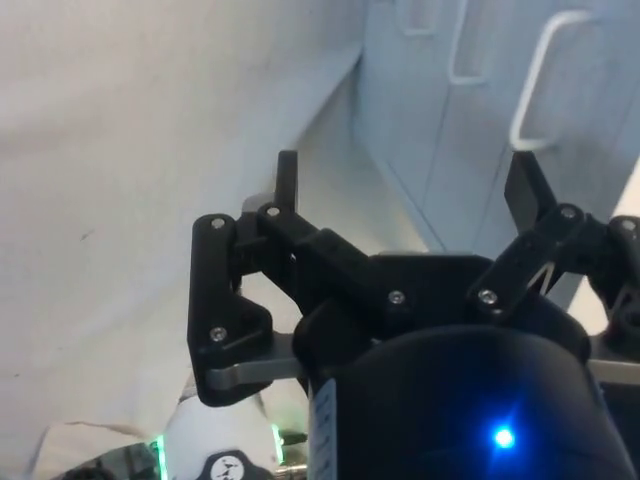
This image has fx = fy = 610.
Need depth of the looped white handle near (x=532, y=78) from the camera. About 0.274 meters.
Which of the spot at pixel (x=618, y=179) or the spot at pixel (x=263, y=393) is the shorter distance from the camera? The spot at pixel (x=618, y=179).
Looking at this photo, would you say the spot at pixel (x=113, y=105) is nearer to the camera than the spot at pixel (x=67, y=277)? Yes.
